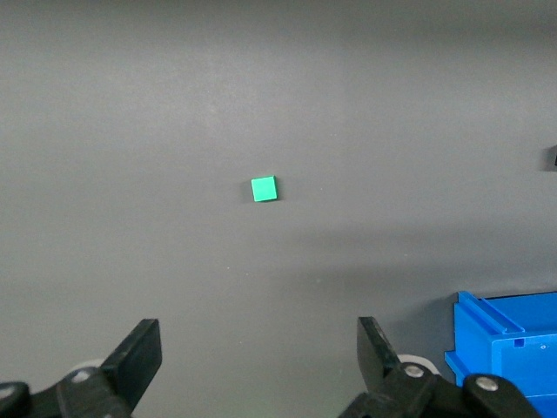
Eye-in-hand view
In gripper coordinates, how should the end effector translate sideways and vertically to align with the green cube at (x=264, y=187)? Shift 1.7 centimeters to the left and 6.9 centimeters up.
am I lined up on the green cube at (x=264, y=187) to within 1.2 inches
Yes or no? No
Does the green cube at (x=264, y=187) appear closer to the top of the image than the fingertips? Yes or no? Yes.
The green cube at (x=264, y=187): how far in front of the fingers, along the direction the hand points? 37.9 centimeters more.
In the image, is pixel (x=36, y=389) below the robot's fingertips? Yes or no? Yes.
